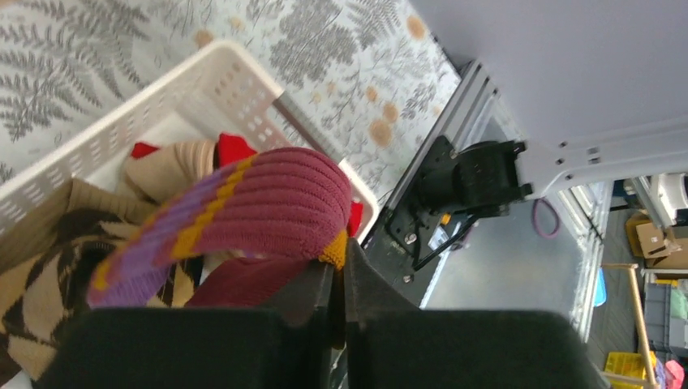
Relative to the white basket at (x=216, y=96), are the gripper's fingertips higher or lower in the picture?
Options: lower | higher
lower

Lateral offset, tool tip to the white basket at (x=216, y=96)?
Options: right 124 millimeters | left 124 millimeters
left 124 millimeters

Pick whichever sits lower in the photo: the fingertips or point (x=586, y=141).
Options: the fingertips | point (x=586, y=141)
the fingertips

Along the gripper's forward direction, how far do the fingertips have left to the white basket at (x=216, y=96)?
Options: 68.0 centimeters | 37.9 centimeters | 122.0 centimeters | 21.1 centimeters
21.1 centimeters

